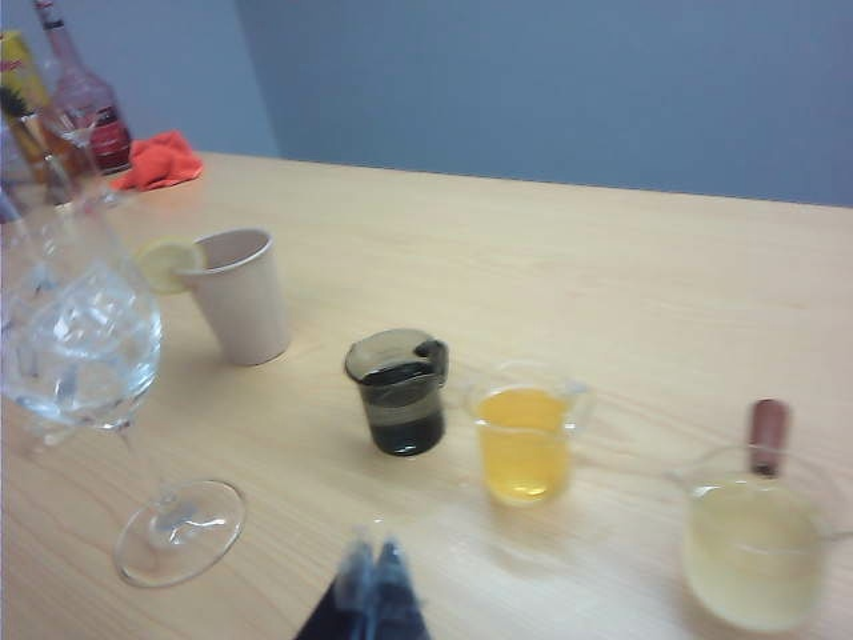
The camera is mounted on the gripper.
What's the distance to the orange juice at pixel (523, 440) from the camera position, in centimeters? Just the number. 31.2
What width must the gripper clear to close on the orange juice at pixel (523, 440), in centimeters? Just the number. 4.5
Range to the measuring cup at pixel (528, 407), in centimeters? Just the number. 34.1
So how long's the orange juice at pixel (523, 440), in centimeters? Just the number. 6.4
